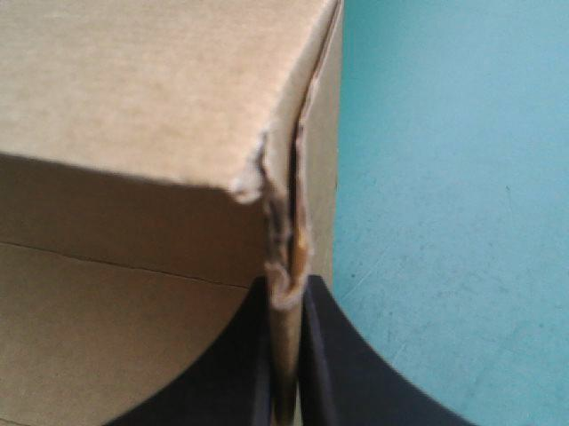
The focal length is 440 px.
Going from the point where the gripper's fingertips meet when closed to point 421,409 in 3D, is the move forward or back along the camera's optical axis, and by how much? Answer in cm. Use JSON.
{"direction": "back", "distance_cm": 5.8}

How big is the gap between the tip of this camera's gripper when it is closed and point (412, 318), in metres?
0.165

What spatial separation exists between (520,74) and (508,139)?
0.204ft

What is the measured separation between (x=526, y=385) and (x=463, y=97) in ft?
0.656

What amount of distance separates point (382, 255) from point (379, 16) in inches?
8.68

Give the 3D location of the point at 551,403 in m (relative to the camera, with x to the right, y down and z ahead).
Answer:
(0.142, 0.112, 0.234)

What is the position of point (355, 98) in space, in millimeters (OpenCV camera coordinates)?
(56, -73, 345)

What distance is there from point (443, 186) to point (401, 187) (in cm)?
2.7

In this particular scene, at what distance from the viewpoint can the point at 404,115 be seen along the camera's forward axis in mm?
331

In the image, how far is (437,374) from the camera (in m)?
0.247

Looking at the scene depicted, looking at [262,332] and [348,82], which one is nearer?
[262,332]

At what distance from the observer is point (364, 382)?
7.2 centimetres

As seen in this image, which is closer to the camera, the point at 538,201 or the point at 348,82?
the point at 538,201

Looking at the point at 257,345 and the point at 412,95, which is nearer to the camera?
the point at 257,345

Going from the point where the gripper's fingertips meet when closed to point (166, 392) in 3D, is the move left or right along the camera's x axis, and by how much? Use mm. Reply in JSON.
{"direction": "left", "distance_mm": 19}

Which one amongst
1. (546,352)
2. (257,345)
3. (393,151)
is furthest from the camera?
(393,151)

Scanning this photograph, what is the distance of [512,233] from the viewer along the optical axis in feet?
0.914

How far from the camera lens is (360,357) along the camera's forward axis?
81mm

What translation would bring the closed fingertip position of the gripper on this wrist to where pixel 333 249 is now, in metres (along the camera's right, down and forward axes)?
(0.032, 0.006, 0.165)

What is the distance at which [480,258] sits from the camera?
10.78 inches

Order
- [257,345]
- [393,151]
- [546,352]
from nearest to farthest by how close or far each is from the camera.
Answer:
[257,345]
[546,352]
[393,151]

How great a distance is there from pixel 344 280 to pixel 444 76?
0.598ft

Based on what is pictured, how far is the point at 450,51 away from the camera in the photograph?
35.6 cm

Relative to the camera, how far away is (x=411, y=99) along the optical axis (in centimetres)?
33.8

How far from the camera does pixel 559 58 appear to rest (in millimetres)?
339

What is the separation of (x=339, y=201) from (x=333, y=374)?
0.764 ft

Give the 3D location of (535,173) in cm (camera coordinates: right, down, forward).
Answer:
(16.8, -1.3, 29.6)
